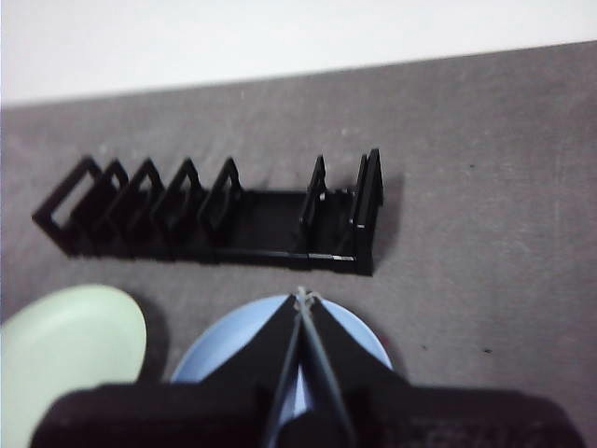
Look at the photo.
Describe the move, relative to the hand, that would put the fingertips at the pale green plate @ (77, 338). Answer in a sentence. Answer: That's 25.0 cm left, 21.5 cm down and 27.3 cm forward.
